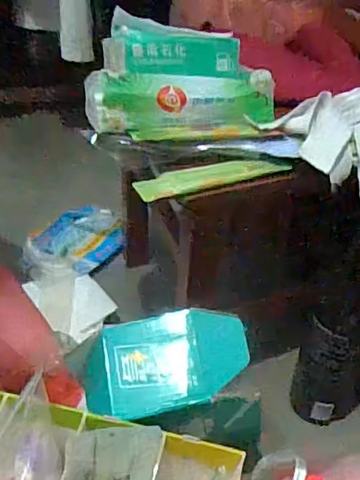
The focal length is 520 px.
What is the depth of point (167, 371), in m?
0.465
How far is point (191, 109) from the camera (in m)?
0.476
